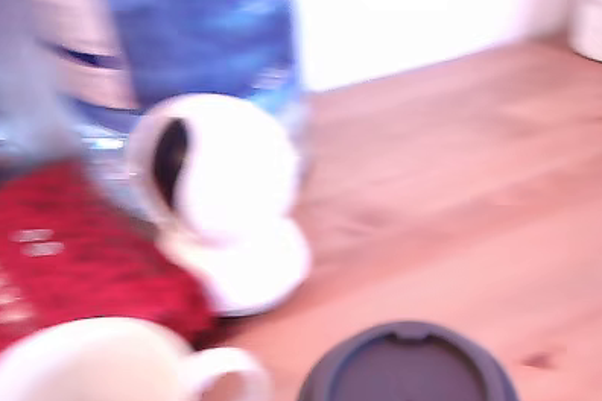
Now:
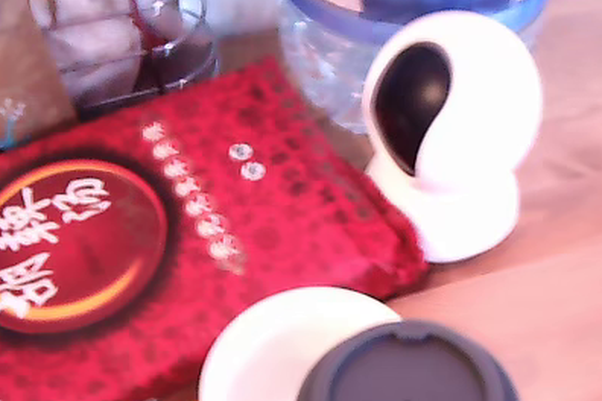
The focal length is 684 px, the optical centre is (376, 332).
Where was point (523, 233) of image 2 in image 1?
[318, 282]
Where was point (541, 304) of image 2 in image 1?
[337, 336]
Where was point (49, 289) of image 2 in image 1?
out of view
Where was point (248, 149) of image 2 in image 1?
[41, 233]
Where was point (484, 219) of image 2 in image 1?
[270, 267]
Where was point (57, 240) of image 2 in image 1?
out of view
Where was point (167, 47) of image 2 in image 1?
out of view
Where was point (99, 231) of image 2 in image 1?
out of view
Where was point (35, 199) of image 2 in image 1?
out of view
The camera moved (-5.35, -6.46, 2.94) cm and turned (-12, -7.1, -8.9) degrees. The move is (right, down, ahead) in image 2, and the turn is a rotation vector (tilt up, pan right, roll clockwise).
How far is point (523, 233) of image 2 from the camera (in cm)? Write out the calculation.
In image 1: (318, 282)
Lens distortion: small
Without the rotation = (318, 282) rotated by (12, 7.1, 8.9) degrees = (422, 132)
Disparity in x = 422 - 523 = -101 px
Pixels from centre = 422 - 376 = 46 px
Depth = (focal length * move right - pixels from centre * move ahead) / disparity = (684 * (-5.35) - 46 * 2.94) / (-101) = (-3659.4 - 135.24) / (-101) = -3794.64 / (-101) = 37.6 cm
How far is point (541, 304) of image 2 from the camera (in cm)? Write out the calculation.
In image 1: (337, 336)
Lens distortion: small
Without the rotation = (337, 336) rotated by (12, 7.1, 8.9) degrees = (433, 192)
Disparity in y = 192 - 304 = -112 px
Pixels from centre = 192 - 332 = -140 px
Depth = (focal length * move down - pixels from centre * move ahead) / disparity = (684 * (-6.46) - (-140) * 2.94) / (-112) = (-4418.64 - (-411.6)) / (-112) = -4007.04 / (-112) = 35.8 cm
